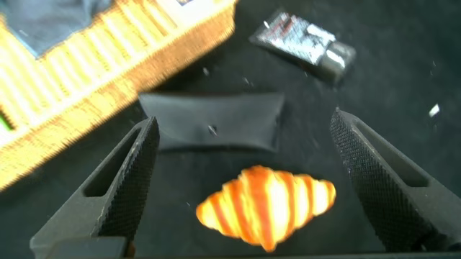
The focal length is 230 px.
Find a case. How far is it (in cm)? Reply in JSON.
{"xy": [212, 123], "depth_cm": 26.4}
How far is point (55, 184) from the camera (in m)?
0.269
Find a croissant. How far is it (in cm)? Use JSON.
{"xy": [266, 205], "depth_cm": 22.9}
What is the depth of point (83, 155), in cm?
27.9
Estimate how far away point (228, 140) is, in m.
0.266
